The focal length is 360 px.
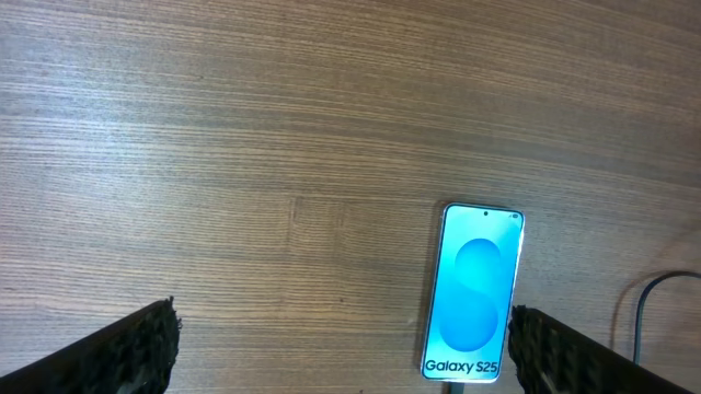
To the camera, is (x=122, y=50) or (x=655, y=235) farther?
(x=655, y=235)

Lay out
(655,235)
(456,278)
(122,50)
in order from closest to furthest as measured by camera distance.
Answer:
(122,50) < (456,278) < (655,235)

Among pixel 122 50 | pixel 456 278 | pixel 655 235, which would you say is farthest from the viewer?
pixel 655 235

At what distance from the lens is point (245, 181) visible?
0.260 metres

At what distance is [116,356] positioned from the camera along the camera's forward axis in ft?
0.233

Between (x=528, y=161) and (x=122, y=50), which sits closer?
(x=122, y=50)

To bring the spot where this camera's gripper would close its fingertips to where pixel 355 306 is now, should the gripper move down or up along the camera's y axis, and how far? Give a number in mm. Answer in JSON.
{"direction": "down", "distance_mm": 52}

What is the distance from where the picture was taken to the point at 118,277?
0.819ft

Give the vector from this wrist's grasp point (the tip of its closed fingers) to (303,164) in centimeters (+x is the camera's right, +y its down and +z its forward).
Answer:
(-3.4, -5.9, 17.0)

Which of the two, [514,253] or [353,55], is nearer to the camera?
[353,55]

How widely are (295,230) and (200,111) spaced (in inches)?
4.28

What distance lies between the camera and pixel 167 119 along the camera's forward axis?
24.7 cm

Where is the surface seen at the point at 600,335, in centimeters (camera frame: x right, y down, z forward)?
(23.1, 12.7, 32.4)

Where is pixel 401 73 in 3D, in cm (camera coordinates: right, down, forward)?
(3.9, -9.6, 27.3)

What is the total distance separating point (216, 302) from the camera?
0.263 meters

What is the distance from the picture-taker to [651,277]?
32.9cm

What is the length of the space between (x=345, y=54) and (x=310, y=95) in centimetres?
4.1

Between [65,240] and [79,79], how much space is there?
0.361 feet

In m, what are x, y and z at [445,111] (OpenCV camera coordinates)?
(0.075, -0.069, 0.281)

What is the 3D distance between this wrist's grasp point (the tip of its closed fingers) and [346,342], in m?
0.204

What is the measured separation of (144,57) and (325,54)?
12.6 cm

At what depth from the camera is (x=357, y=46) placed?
266mm

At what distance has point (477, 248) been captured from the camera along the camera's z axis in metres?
0.286

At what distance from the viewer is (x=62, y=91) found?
0.771 feet

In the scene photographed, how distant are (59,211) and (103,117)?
7.1cm

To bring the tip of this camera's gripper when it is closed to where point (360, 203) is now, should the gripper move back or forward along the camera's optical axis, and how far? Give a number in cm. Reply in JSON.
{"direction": "forward", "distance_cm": 18.0}

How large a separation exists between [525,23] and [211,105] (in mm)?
255
